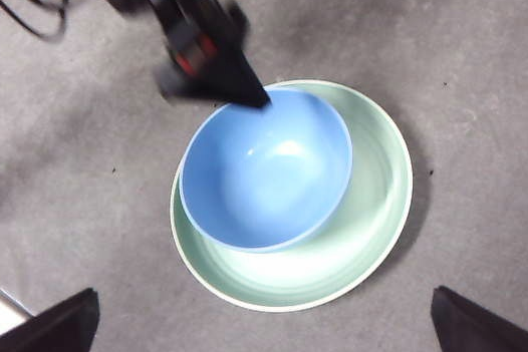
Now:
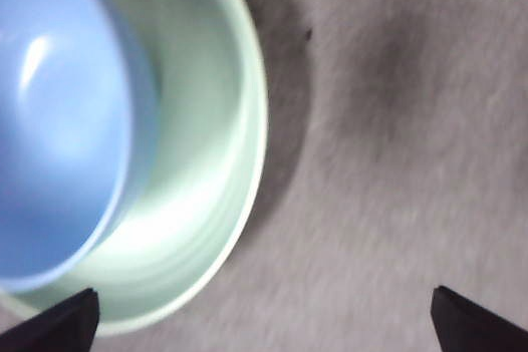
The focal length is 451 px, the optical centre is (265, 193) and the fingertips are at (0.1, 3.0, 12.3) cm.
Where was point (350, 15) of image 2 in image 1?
[457, 167]
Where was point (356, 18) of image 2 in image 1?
[460, 169]
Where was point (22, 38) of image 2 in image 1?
[278, 140]
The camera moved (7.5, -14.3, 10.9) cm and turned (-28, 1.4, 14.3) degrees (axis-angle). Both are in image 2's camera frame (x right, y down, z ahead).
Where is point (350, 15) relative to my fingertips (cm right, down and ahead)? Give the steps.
Same point in image 1: (457, 167)
Lens distortion: small
Corrected for the turn = (457, 167) rotated by (28, -1.4, -14.3) degrees = (435, -136)
Disparity in y = -136 - 15 = -151 px
Pixels from centre = -136 - 193 = -329 px
Depth = (focal length · move down - pixels from centre · move ahead) / disparity = (451 · (-14.3) - (-329) · 10.9) / (-151) = (-6449.3 - (-3586.1)) / (-151) = -2863.2 / (-151) = 19.0 cm
Right of the camera = (x - centre x) · depth / focal length = (350 - 265) · 19.0 / 451 = 3.6 cm
Down from the camera = (y - centre y) · depth / focal length = (15 - 193) · 19.0 / 451 = -7.5 cm
From the fingertips = (right, down, depth) - fingertips = (3.6, -7.5, 19.0) - (0.1, 3.0, 12.3) = (3.5, -10.5, 6.7) cm
Would the fingertips close on that exact spot? no
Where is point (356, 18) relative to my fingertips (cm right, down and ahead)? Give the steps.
Same point in image 1: (460, 169)
Lens distortion: small
Corrected for the turn = (460, 169) rotated by (28, -1.4, -14.3) degrees = (438, -135)
Disparity in y = -135 - 18 = -153 px
Pixels from centre = -135 - 193 = -328 px
Depth = (focal length · move down - pixels from centre · move ahead) / disparity = (451 · (-14.3) - (-328) · 10.9) / (-153) = (-6449.3 - (-3575.2)) / (-153) = -2874.1 / (-153) = 18.8 cm
Right of the camera = (x - centre x) · depth / focal length = (356 - 265) · 18.8 / 451 = 3.8 cm
Down from the camera = (y - centre y) · depth / focal length = (18 - 193) · 18.8 / 451 = -7.3 cm
From the fingertips = (right, down, depth) - fingertips = (3.8, -7.3, 18.8) - (0.1, 3.0, 12.3) = (3.7, -10.3, 6.5) cm
Would the fingertips close on that exact spot? no
